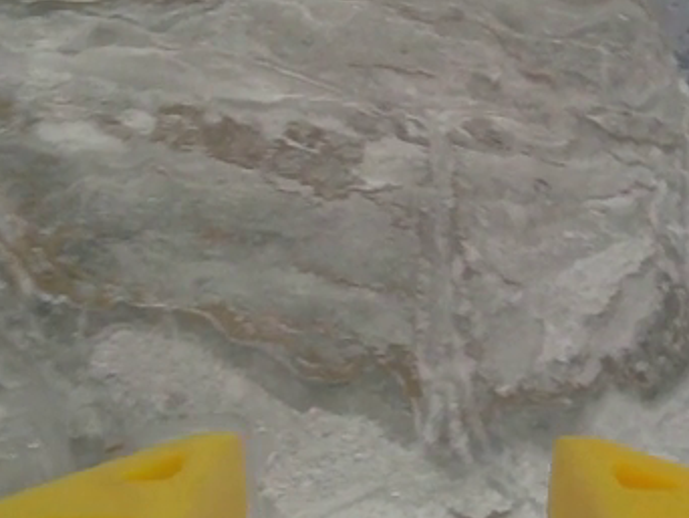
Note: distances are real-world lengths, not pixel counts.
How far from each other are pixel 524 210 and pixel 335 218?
0.143 m

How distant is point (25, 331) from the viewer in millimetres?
330

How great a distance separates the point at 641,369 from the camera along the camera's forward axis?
0.508 meters

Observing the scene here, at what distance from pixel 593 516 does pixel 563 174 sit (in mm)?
482

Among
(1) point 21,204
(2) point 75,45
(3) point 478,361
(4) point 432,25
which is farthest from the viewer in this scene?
(4) point 432,25

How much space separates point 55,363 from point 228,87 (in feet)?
0.551

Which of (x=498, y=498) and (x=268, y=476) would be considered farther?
(x=498, y=498)

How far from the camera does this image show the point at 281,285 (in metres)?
0.396

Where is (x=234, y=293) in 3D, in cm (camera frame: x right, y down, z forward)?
(-5.2, 1.6, 38.2)

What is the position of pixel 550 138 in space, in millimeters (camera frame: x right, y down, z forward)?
(144, -84, 539)

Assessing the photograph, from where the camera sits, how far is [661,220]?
0.572m

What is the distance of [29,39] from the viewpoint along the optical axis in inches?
14.51

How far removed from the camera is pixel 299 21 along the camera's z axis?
0.457 metres

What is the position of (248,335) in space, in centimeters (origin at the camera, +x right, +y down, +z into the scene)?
(-4.4, 3.5, 37.8)

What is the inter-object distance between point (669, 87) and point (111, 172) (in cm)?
48.1

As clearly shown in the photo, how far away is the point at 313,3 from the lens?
1.532 feet

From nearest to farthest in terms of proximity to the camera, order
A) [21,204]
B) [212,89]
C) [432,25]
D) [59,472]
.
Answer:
1. [59,472]
2. [21,204]
3. [212,89]
4. [432,25]

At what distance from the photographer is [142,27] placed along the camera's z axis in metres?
0.402

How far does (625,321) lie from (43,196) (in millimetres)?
363

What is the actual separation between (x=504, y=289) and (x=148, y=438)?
0.226 metres

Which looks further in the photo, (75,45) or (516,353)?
(516,353)

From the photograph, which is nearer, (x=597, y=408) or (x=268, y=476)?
(x=268, y=476)

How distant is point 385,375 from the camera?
1.343 feet
